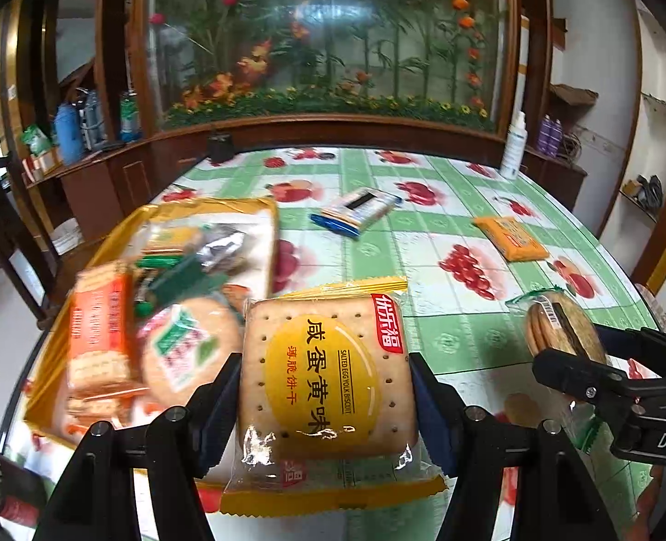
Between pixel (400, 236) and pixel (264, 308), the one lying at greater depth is pixel (400, 236).
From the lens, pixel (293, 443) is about 8.4 cm away.
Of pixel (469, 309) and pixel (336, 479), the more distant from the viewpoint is pixel (469, 309).
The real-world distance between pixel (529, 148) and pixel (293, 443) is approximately 163.2 cm.
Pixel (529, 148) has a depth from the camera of 111.9 cm.
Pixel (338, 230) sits 33.4 cm from the camera.
